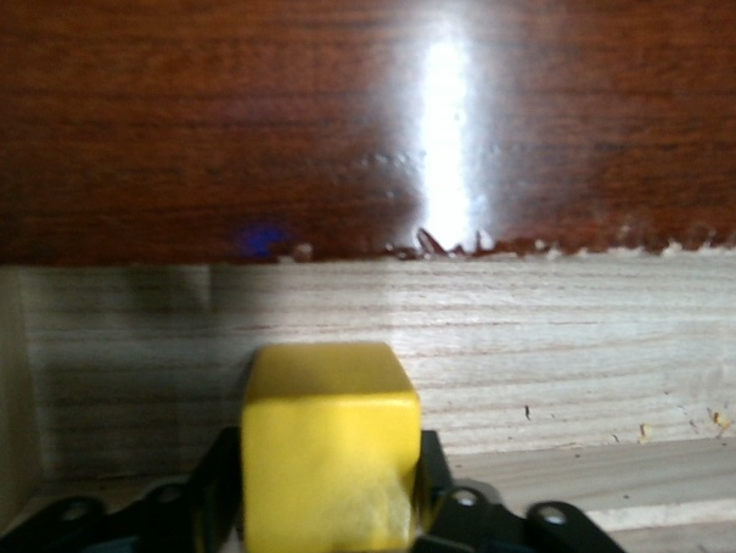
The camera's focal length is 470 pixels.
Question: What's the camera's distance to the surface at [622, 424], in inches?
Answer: It's about 7.8 inches away.

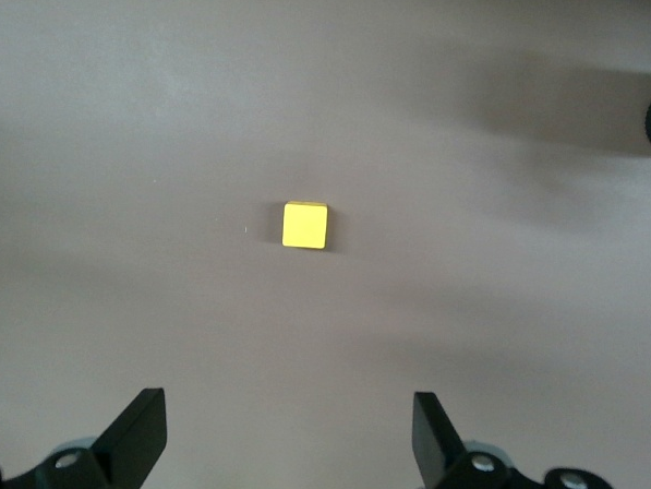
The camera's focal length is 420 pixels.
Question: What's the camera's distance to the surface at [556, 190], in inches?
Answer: It's about 20.8 inches away.

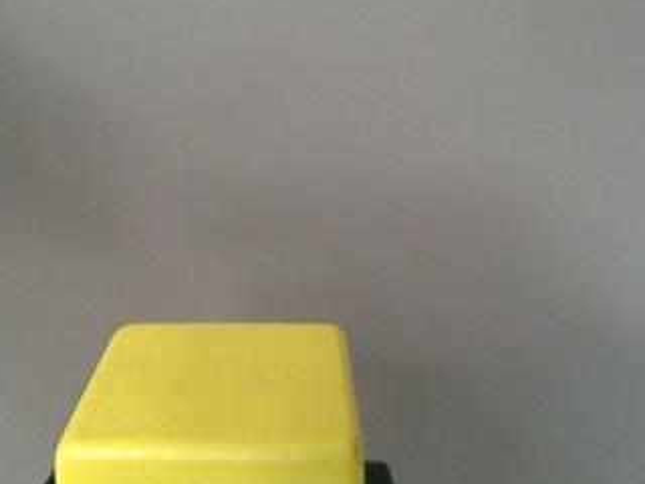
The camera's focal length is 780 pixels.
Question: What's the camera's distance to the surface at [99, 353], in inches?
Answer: It's about 12.9 inches away.

